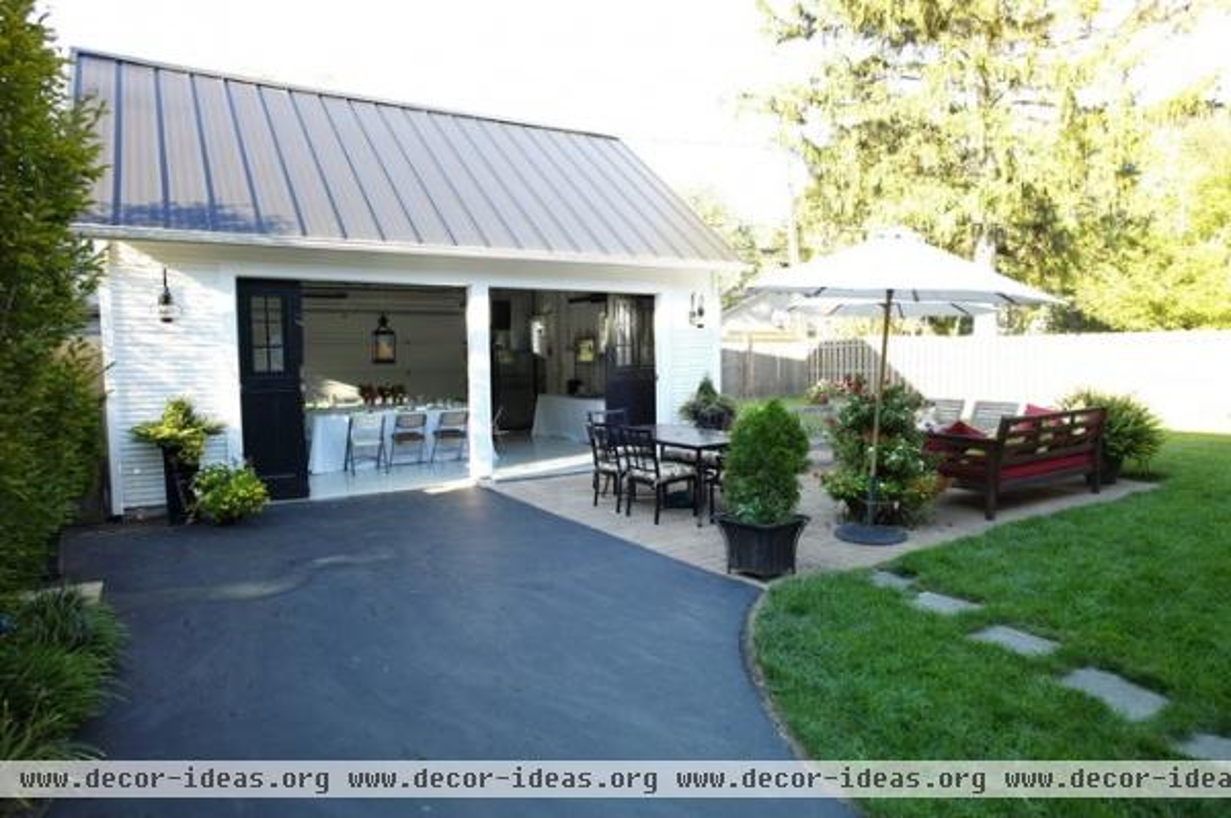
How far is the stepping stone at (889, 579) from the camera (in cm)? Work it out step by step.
Edge pixels: (870, 576), (913, 585)
Actual span ≈ 31.9 cm
Span in pixels = sqrt((913 - 870)^2 + (585 - 576)^2) = 44 px
Focal length ≈ 750 px
Depth = focal length * actual span / span in pixels = 750 * 31.9 / 44 = 543.8 cm
